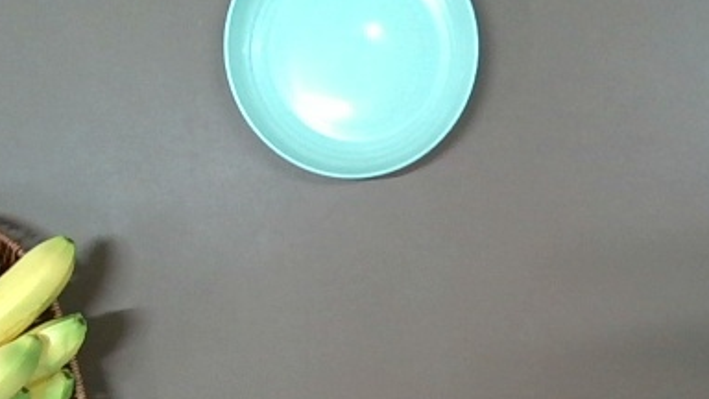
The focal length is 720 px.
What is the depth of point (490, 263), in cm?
60.0
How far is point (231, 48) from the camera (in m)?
0.56
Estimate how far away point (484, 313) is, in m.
0.61
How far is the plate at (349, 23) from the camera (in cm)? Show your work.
Real size ≈ 19.7 cm
Edges: (226, 46), (477, 46)
Size in pixels = 477 - 226 = 251 px
Depth = focal length * real size / size in pixels = 720 * 19.7 / 251 = 56.5 cm
